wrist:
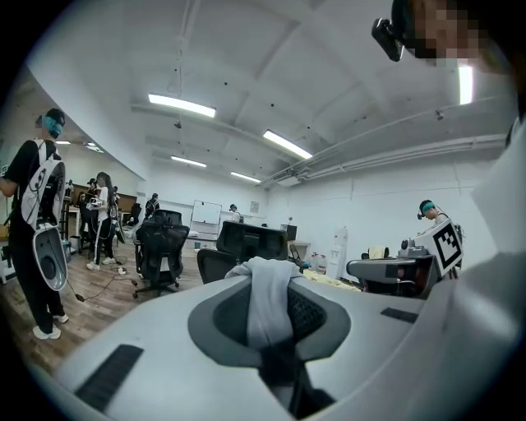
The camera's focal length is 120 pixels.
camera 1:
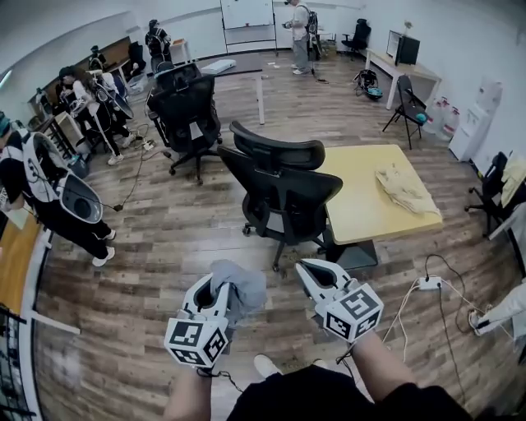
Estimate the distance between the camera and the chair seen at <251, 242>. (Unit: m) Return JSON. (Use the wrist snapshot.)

{"result_m": 0.48}

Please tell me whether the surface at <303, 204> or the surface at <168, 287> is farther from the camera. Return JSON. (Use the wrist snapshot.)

{"result": "surface at <303, 204>"}

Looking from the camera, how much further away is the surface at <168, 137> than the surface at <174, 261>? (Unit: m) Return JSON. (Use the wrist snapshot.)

{"result_m": 2.09}

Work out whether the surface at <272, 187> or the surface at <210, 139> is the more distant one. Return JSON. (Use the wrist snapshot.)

{"result": "surface at <272, 187>"}

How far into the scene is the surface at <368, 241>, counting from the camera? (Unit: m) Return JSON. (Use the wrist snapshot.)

{"result_m": 2.41}

